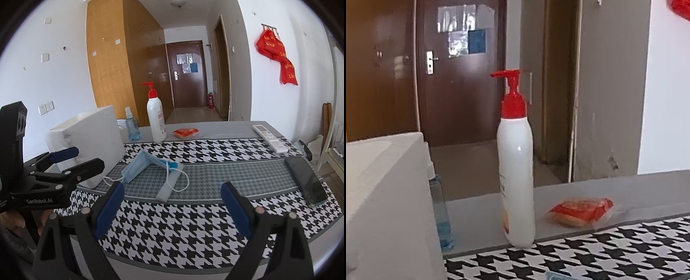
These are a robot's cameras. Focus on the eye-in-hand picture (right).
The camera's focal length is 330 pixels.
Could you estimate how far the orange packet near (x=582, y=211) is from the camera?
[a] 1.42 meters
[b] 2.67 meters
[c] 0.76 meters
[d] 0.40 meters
d
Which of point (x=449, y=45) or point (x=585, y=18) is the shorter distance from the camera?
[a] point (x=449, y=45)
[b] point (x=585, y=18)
b
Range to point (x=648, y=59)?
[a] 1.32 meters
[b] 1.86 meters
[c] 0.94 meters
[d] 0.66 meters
a
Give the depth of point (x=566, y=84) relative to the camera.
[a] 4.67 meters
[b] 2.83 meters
b
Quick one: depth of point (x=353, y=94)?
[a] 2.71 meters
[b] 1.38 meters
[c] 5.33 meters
b
